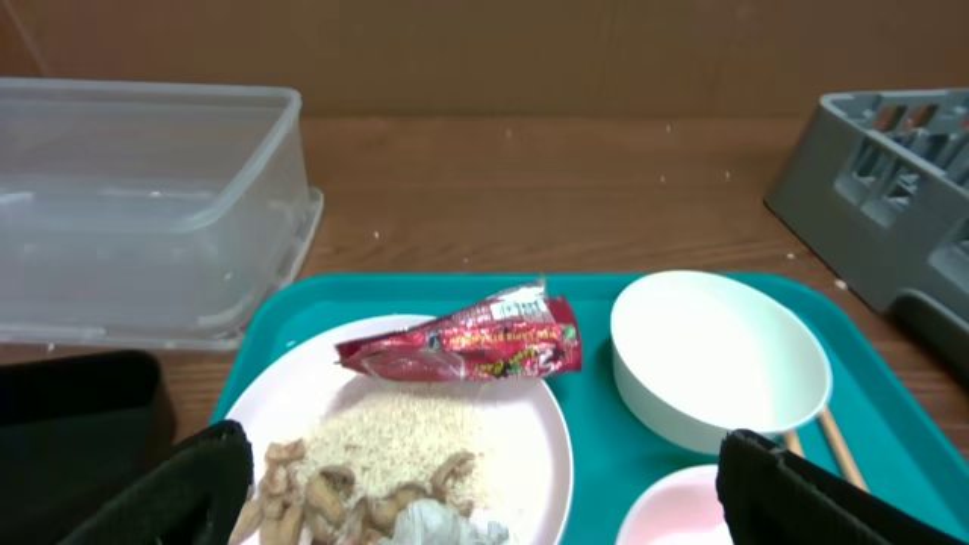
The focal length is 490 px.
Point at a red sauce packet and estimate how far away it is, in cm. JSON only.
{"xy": [506, 338], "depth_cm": 27.7}
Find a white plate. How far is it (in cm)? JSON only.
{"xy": [283, 401], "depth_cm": 28.6}
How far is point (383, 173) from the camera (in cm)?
49.6
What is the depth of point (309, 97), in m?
0.577
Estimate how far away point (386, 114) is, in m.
0.595
